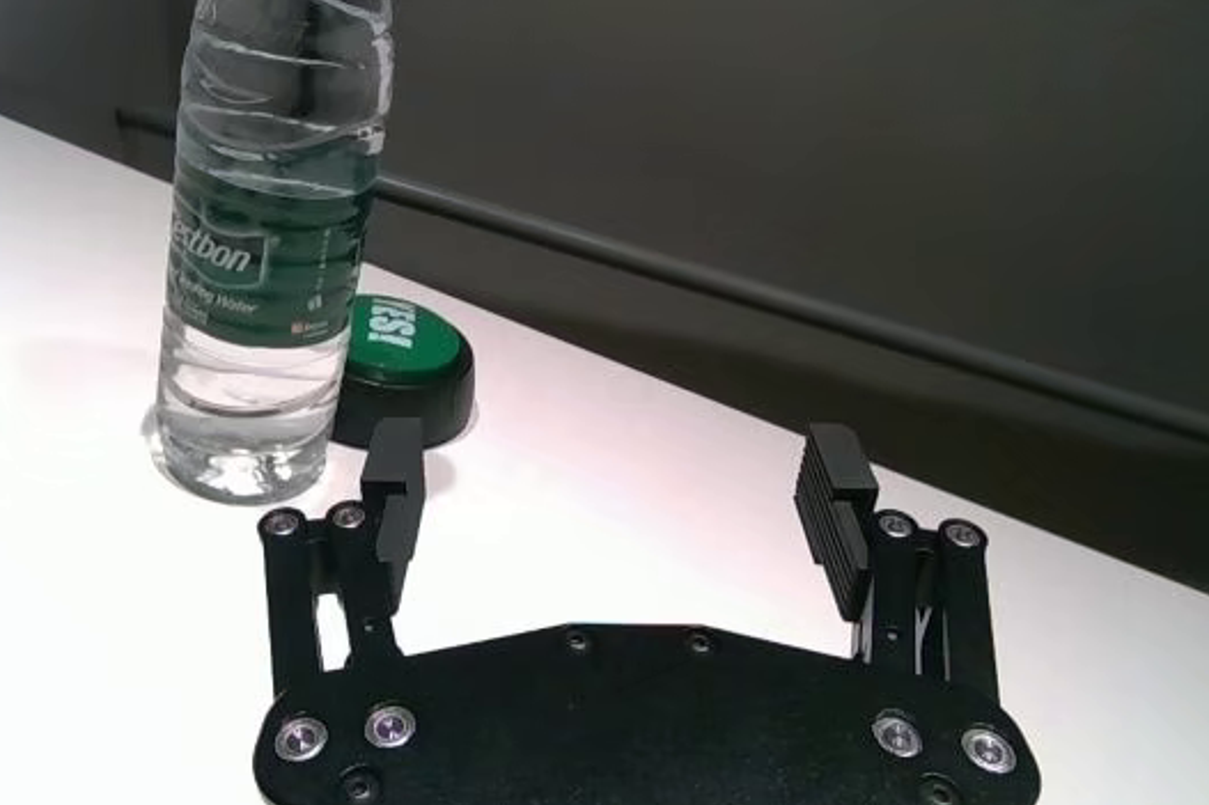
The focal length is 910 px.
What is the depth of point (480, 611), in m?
0.308
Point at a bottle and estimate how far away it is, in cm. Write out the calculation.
Location: (285, 74)
Edge pixels: (177, 127), (378, 162)
Size in the image = √((378 − 177)² + (162 − 127)²) = 204 px
Actual size ≈ 5.9 cm
Depth = focal length × actual size ÷ size in the image = 910 × 5.9 ÷ 204 = 26.3 cm
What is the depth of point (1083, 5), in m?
0.813
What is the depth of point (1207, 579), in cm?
104.1
